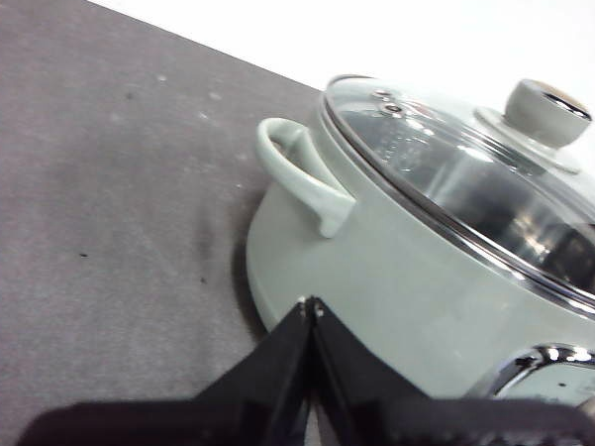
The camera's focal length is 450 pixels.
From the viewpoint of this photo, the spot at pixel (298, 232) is 23.8 centimeters away.
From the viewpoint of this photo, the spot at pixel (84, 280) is 26.1 centimeters away.
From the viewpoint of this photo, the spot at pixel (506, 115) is 26.0 centimeters away.
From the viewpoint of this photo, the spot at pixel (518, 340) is 18.5 centimeters away.
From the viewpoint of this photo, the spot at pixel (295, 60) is 75.5 centimeters away.
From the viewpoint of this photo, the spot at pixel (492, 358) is 19.0 centimeters away.
